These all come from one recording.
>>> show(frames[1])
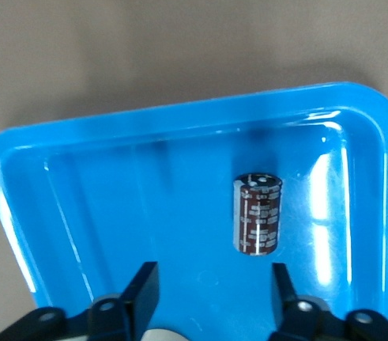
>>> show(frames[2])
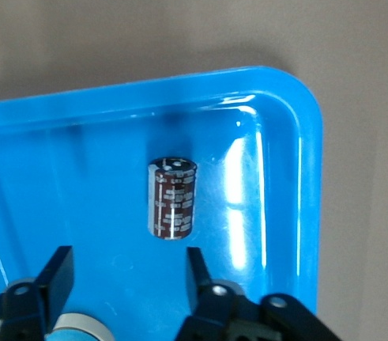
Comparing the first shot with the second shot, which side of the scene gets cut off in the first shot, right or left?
right
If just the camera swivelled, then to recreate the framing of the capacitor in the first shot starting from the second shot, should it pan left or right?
left
